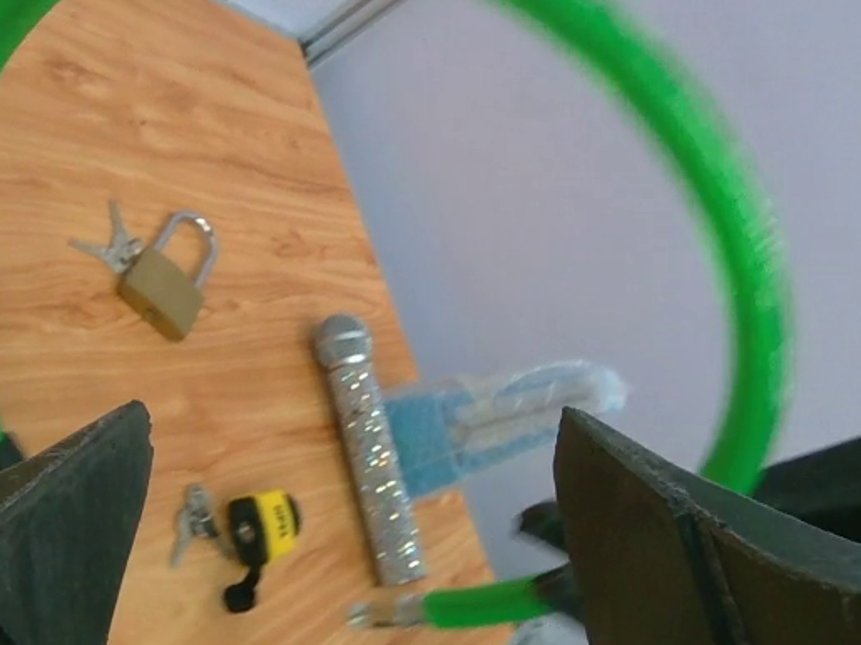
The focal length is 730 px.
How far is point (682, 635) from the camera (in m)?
0.09
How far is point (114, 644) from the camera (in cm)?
38.7
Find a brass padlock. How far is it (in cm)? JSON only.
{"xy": [161, 291], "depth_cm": 49.6}
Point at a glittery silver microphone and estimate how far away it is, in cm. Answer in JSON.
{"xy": [343, 336], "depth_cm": 61.9}
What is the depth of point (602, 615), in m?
0.12
